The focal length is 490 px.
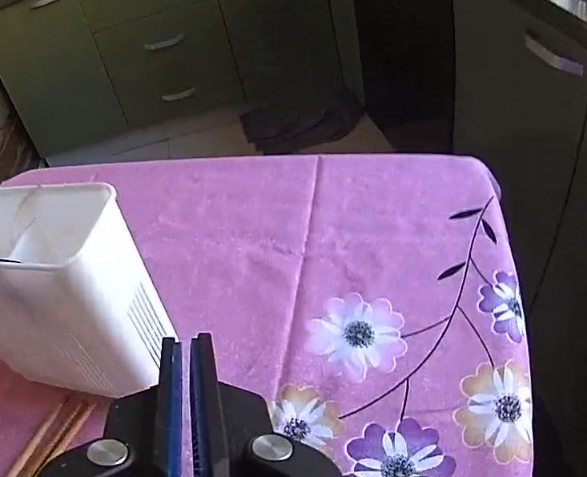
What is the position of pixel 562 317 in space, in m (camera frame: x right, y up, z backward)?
(0.495, -0.136, -0.791)

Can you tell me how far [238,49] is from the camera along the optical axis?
1746 mm

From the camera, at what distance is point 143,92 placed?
69.83 inches

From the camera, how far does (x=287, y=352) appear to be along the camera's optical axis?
1.154 ft

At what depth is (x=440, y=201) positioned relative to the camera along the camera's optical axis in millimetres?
445

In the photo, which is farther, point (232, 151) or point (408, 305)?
point (232, 151)

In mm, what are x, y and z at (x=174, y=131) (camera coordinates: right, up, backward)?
(-477, 436, -1940)

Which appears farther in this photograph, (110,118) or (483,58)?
(110,118)

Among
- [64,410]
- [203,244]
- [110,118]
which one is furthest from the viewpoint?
[110,118]

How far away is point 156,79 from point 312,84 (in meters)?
0.62

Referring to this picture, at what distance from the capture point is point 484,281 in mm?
373

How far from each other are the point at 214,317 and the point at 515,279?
24.7 cm

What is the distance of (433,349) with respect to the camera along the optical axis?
1.113 feet

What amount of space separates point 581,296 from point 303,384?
61.9 cm

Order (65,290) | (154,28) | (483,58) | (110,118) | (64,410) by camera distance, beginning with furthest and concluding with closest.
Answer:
(110,118), (154,28), (483,58), (64,410), (65,290)

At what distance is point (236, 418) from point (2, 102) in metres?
1.94

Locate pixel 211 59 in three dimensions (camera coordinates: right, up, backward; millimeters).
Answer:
(-288, 669, -1748)

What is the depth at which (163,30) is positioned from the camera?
1618mm

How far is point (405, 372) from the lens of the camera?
32.9cm

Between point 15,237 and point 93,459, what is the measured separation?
0.26 meters

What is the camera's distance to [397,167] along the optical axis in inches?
19.17

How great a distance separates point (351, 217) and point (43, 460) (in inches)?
12.74

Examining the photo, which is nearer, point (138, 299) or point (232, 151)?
point (138, 299)
